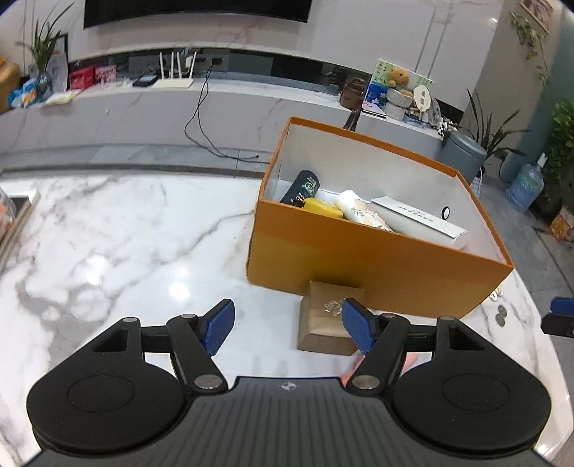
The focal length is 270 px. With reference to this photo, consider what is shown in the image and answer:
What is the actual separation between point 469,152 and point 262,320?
1.36 m

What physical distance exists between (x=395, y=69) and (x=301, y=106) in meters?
0.60

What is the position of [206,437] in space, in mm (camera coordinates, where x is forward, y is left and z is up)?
(41, 16, -39)

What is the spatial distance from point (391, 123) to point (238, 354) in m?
1.34

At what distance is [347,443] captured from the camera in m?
0.04

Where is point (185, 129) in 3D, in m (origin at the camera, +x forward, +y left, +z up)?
(1.156, 0.501, 0.537)

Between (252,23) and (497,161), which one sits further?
(497,161)

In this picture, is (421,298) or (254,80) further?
(254,80)

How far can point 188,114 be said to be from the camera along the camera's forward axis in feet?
3.62

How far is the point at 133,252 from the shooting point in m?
0.28

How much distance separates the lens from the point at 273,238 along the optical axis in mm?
234

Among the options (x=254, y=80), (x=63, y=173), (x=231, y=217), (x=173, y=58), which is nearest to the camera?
(x=231, y=217)

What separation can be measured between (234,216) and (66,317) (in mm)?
253

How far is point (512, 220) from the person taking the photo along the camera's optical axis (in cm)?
150.0

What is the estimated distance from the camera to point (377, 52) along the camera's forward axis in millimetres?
1136

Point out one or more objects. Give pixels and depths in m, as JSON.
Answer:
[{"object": "small brown box", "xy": [327, 316], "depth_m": 0.230}]

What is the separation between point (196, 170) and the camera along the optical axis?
1.09 metres

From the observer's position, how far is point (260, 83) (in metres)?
1.24
